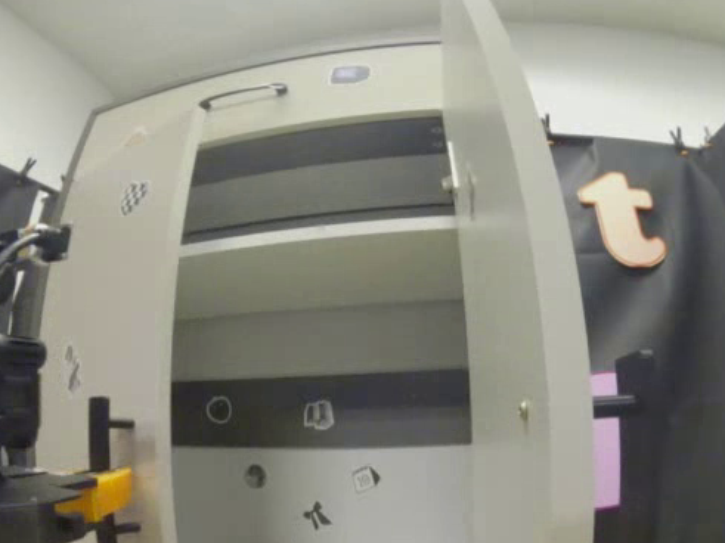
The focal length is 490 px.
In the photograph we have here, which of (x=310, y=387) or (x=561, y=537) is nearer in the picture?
(x=561, y=537)

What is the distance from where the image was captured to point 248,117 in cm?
51.1

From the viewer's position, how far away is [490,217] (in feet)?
0.750

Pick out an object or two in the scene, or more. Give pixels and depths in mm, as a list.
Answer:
- handle (241,98): 529 mm

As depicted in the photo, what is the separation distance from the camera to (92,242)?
335mm

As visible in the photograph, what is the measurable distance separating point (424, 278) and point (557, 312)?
1.397 feet

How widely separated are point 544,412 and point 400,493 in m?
0.558

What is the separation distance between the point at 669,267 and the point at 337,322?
689mm

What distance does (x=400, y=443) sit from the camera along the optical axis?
62.4 centimetres

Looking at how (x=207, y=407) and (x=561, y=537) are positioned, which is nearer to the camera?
(x=561, y=537)

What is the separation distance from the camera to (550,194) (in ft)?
0.501

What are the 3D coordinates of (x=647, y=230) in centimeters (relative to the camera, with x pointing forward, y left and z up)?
(87.1, -58.9, 13.1)

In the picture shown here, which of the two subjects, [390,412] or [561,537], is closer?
[561,537]

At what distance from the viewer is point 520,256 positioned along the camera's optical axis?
166mm

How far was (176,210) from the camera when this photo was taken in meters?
0.306

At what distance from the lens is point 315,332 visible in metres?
0.701

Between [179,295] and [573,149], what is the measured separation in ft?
2.940

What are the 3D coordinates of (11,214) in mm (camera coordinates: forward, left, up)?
(947, 864, 227)
